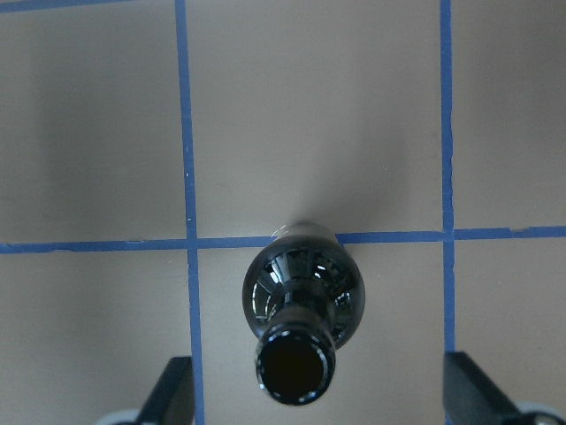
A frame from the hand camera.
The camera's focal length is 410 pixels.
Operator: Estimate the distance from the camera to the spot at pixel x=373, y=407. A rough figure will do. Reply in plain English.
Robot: 0.39 metres from the camera.
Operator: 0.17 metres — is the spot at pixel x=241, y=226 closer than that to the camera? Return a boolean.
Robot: false
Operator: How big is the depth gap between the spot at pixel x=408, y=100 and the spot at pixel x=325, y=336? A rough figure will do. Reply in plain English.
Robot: It's 0.22 metres farther away.
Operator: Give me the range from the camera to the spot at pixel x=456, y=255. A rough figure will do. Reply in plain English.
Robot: It's roughly 0.38 metres from the lens.
